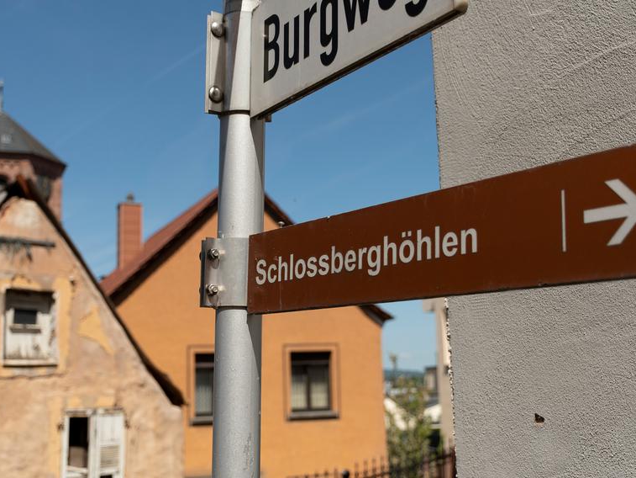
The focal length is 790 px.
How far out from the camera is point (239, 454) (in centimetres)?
235

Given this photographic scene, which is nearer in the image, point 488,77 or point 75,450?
point 488,77

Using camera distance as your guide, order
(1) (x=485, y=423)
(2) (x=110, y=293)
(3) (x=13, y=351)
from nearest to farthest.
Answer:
(1) (x=485, y=423) → (3) (x=13, y=351) → (2) (x=110, y=293)

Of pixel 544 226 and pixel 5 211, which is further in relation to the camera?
pixel 5 211

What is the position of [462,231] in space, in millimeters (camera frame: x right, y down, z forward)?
(349, -19, 1901)

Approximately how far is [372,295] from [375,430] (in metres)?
21.4

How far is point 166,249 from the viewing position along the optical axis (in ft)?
71.1

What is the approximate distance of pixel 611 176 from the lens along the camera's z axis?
1.61 metres

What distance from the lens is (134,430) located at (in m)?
15.7

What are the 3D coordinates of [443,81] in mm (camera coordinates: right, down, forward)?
(693, -871, 4354)

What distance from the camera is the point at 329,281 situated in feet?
7.51

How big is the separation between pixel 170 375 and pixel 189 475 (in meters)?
2.60

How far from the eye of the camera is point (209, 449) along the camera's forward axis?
19920 millimetres

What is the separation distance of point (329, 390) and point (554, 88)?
19584mm

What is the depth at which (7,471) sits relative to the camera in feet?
45.0

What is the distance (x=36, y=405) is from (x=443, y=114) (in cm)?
1237

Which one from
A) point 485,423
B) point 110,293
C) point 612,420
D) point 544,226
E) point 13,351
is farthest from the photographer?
point 110,293

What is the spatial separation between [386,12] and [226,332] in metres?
1.06

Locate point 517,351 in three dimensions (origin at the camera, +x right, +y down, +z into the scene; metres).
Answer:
(0.94, 0.53, 3.70)

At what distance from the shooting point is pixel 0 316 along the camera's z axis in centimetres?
1447

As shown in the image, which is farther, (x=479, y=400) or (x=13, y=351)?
(x=13, y=351)

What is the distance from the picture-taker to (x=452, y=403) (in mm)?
4158

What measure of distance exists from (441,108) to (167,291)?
17.8 metres
